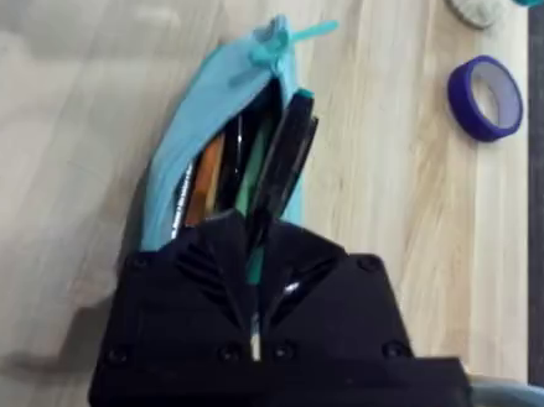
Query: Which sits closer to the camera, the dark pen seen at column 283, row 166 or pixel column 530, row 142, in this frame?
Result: dark pen seen at column 283, row 166
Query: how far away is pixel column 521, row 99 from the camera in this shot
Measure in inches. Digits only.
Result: 21.3
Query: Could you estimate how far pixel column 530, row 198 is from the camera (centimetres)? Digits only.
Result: 202.7
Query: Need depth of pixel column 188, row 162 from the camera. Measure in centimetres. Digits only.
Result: 27.9
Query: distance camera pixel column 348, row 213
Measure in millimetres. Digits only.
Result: 411
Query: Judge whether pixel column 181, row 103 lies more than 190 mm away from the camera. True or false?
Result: True
